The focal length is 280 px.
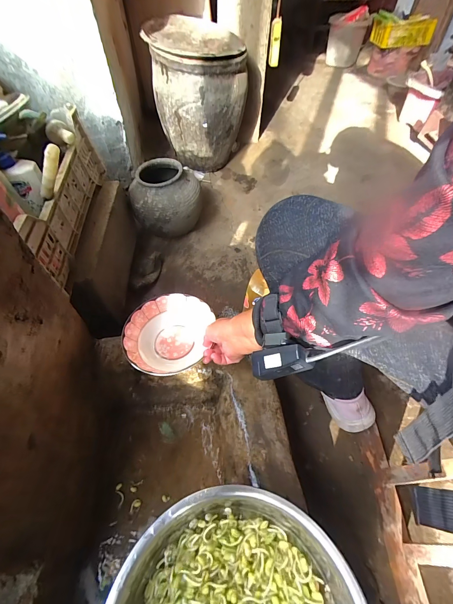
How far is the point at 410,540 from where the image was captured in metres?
0.472

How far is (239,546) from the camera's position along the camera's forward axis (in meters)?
0.345

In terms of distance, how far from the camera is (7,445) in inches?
12.66

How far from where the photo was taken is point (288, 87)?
65.66 inches

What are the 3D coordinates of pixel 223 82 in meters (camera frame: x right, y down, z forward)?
(-0.009, -0.693, 0.898)

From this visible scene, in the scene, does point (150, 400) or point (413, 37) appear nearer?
point (150, 400)

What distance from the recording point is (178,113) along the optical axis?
38.19 inches

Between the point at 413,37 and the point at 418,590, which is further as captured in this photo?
the point at 413,37

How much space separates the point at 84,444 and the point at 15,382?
0.613ft

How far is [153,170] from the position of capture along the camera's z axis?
932 mm

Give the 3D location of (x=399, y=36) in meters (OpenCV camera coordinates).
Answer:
(1.014, -1.561, 1.671)

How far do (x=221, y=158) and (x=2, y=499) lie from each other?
1.185 m

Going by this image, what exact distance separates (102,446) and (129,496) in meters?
0.100

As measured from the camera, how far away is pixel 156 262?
0.860 m

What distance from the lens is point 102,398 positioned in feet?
1.836

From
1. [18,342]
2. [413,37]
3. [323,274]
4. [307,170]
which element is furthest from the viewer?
[413,37]

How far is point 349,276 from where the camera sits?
0.841ft

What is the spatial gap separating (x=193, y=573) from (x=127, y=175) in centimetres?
108.7

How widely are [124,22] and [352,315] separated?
4.222 feet

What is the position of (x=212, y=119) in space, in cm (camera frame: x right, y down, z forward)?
(-4.7, -62.1, 96.7)

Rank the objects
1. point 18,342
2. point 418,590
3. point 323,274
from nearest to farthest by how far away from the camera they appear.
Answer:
point 323,274 < point 18,342 < point 418,590

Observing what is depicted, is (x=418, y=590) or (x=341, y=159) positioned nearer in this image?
(x=418, y=590)

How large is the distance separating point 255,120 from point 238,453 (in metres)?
1.342
